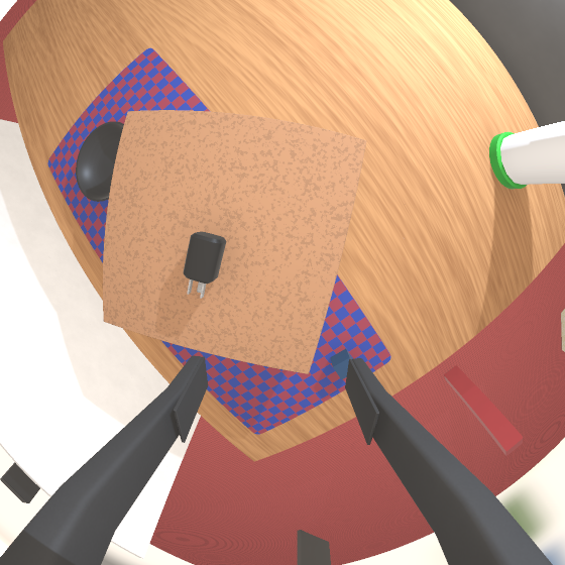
What's the camera's distance to the block at <341, 363>? -> 32.4 centimeters
What's the range from the camera to the bowl at <98, 160>? -> 28.3 centimeters
In this picture, how far from the camera is the charger at <203, 259>? -> 20.6 centimeters
How far back from the lens is the spot at <297, 175>? -> 21.7 centimeters
What's the z-distance of the spot at <381, 132> from the camera? -> 27.7 centimeters
I want to know how far the box at <240, 200> is from the camera. -> 22.3 centimeters
